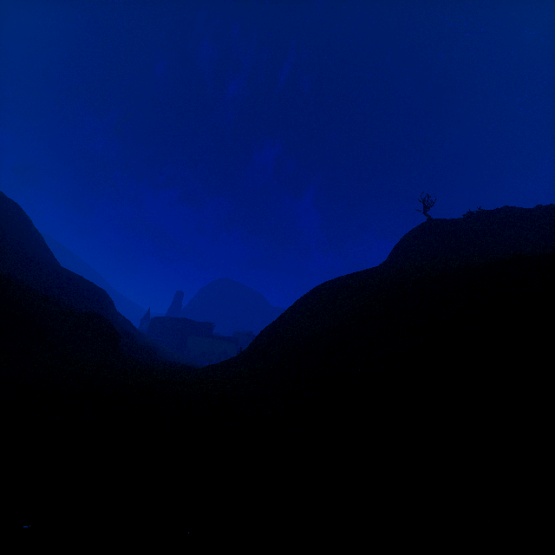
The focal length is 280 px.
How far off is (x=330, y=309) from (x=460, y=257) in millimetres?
12125

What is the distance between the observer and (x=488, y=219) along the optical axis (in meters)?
28.8

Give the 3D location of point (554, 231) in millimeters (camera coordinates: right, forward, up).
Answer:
(24867, 24906, 4164)

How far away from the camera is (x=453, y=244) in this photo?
27297 mm

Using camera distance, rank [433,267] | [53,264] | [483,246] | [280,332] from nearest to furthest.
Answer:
[433,267], [280,332], [483,246], [53,264]

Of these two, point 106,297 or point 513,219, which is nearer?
point 513,219

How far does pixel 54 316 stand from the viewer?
61.0 feet

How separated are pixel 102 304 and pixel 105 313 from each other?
6.89 ft

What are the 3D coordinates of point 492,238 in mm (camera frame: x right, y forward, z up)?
(20170, 26078, 3708)

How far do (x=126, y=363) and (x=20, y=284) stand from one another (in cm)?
1283

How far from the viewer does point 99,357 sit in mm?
17562

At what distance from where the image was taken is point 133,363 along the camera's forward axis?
21.4 m

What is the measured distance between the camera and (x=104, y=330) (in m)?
21.9

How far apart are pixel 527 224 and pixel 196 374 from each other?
1308 inches

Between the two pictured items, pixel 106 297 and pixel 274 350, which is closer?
pixel 274 350

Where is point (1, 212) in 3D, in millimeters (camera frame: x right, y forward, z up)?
(-40777, 40969, 9666)

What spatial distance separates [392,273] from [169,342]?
72.5 meters

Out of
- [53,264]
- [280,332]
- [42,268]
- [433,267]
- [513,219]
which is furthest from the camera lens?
[53,264]

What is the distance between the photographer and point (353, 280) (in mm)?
24438

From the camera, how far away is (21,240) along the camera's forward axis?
40656mm

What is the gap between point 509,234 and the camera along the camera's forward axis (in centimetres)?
2572

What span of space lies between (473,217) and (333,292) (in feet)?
64.0

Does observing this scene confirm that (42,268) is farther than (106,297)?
No
